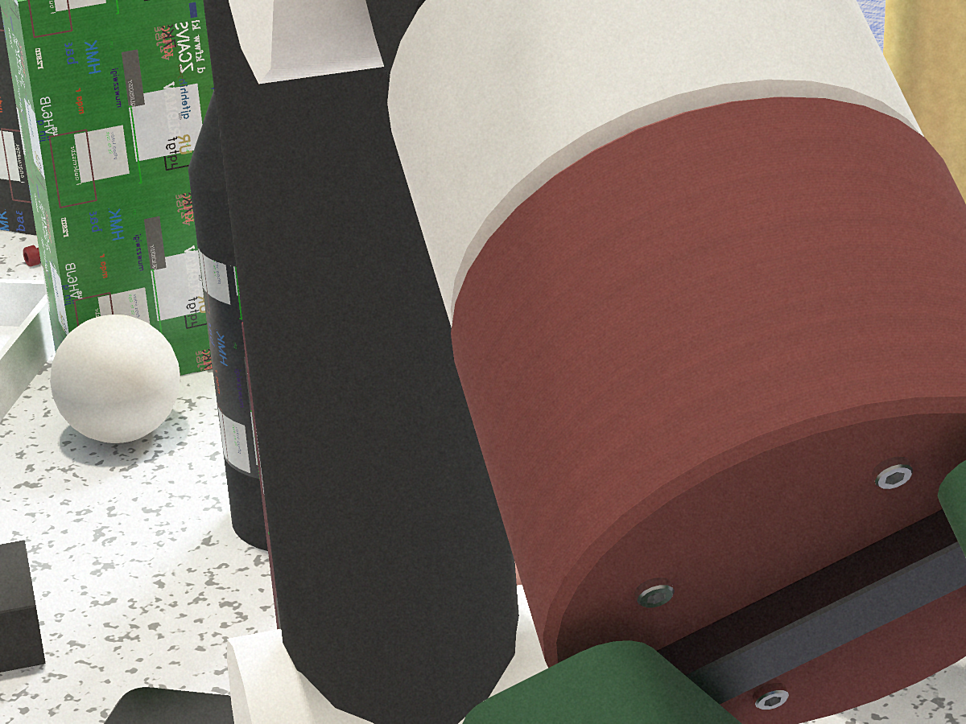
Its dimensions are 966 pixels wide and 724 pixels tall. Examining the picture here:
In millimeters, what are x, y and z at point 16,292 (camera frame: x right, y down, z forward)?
(-267, -40, 1330)

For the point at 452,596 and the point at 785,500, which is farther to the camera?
the point at 452,596

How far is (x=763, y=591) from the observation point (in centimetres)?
30.4

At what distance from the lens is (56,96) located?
1185 millimetres

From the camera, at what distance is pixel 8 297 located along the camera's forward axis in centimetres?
133.2

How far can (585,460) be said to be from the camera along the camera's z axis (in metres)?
0.292

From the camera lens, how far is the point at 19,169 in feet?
4.741

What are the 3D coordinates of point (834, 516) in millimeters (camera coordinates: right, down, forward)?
(45, 20, 294)

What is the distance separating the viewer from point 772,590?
305mm

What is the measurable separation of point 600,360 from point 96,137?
94.0cm

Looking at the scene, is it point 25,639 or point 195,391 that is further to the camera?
point 195,391

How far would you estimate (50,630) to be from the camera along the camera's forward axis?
1058 mm

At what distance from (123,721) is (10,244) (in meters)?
0.547

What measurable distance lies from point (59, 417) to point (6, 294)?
121mm

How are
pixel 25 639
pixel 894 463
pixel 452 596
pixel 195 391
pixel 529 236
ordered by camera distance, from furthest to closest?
pixel 195 391 > pixel 25 639 > pixel 452 596 > pixel 529 236 > pixel 894 463

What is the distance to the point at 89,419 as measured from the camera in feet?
3.877
